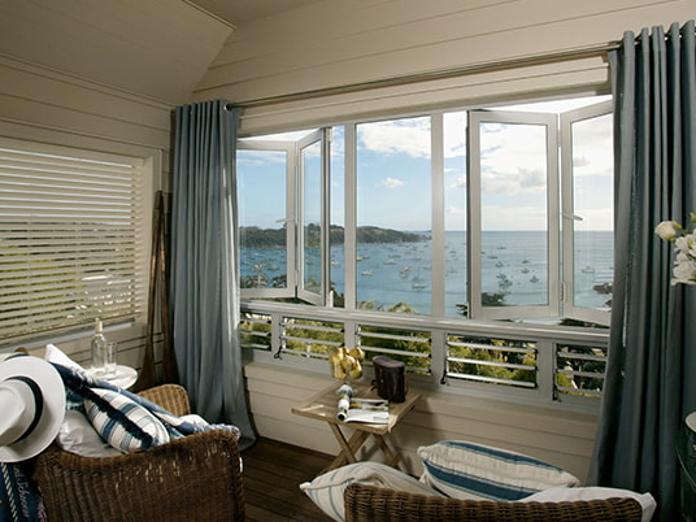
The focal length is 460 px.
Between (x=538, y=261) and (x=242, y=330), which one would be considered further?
(x=242, y=330)

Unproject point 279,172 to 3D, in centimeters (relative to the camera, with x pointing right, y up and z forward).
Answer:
(-48, 63, 327)

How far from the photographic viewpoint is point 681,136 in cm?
187

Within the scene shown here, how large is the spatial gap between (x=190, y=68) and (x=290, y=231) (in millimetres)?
1334

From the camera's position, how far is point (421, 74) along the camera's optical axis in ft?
8.16

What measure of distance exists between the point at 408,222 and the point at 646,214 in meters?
1.26

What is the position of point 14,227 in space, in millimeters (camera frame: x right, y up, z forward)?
(-1845, 184, 2611)

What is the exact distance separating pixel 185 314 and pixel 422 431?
1790 millimetres

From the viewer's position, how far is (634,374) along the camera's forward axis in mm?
1942

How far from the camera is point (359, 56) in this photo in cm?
273

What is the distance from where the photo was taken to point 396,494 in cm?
99

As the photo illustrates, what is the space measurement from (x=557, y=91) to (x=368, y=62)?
1070mm

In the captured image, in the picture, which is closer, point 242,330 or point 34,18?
point 34,18

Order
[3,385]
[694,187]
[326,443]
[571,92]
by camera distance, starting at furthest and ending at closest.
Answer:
1. [326,443]
2. [571,92]
3. [694,187]
4. [3,385]

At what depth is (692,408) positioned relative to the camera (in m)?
1.81

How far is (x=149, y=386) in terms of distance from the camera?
10.5 feet

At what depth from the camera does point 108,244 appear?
312 cm

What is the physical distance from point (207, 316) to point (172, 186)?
105 cm

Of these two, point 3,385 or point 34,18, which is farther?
point 34,18

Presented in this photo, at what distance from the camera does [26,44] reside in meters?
2.52

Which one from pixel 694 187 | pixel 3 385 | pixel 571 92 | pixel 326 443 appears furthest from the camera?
pixel 326 443

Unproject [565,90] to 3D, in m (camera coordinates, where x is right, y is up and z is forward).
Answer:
(1.05, 0.83, 2.21)

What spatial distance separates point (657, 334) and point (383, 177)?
1675mm
